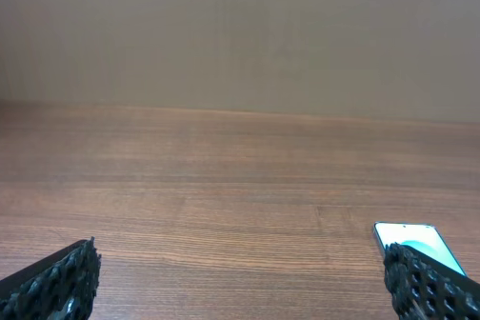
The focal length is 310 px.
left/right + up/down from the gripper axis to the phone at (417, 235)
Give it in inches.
Right by 7.4 in, then down by 6.3 in.
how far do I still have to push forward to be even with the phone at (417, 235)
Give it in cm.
Approx. 19.1 cm.
